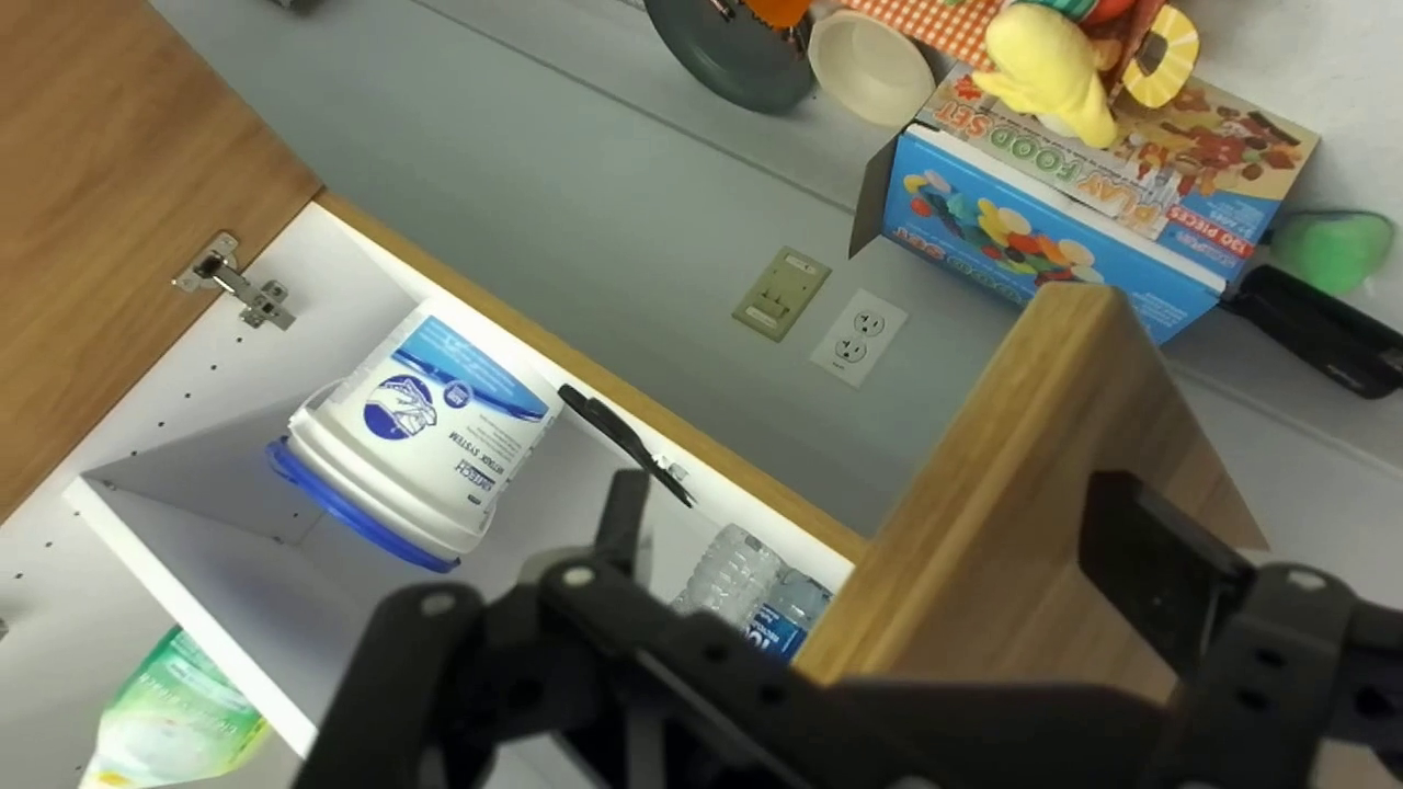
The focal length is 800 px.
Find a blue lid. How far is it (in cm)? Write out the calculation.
Position in the image: (294, 472)
Endpoints: (267, 446), (444, 572)
Apparent size = √((444 − 267)² + (572 − 446)²) = 217 px
Actual size ≈ 18.1 cm
Distance = focal length × actual size / apparent size = 800 × 18.1 / 217 = 66.7 cm
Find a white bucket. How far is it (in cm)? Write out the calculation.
Position in the image: (417, 439)
Endpoints: (352, 526), (492, 326)
Apparent size = √((492 − 352)² + (526 − 326)²) = 244 px
Actual size ≈ 19.6 cm
Distance = focal length × actual size / apparent size = 800 × 19.6 / 244 = 64.3 cm
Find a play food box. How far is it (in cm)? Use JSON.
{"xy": [1190, 179], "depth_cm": 64.2}
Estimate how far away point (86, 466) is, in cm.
66.2
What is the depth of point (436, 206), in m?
1.130
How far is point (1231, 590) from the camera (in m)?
0.114
